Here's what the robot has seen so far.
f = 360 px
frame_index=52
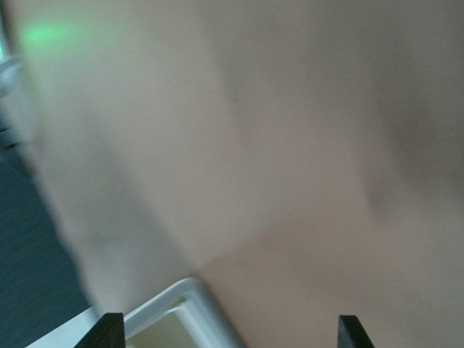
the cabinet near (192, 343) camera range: 34.7 centimetres
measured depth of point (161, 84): 28.3 centimetres
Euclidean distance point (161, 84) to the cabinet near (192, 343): 24.2 centimetres
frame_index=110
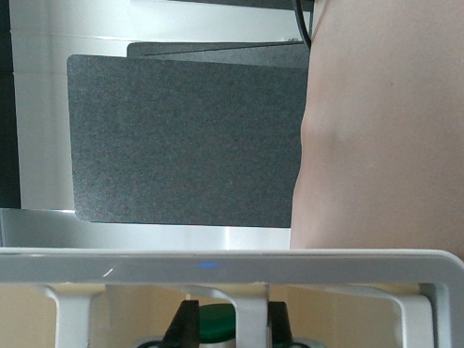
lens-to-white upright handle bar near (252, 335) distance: 13.4 centimetres
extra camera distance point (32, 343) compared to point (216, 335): 4.7 centimetres
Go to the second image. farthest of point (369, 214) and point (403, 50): Point (369, 214)
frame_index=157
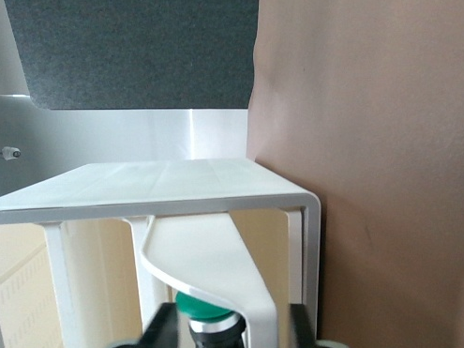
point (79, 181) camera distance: 41.7 centimetres
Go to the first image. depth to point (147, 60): 28.6 centimetres
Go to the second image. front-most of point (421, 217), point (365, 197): Point (421, 217)
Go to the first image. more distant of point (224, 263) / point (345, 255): Point (224, 263)
